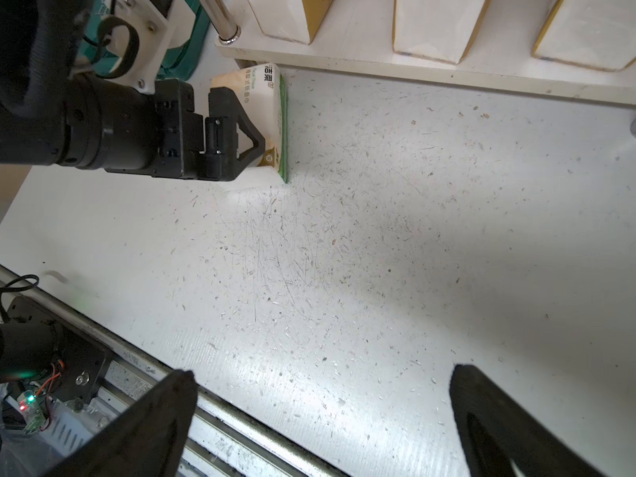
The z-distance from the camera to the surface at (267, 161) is 305 mm.
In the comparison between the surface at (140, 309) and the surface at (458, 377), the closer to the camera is the surface at (458, 377).
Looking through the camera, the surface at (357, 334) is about 285 mm away.
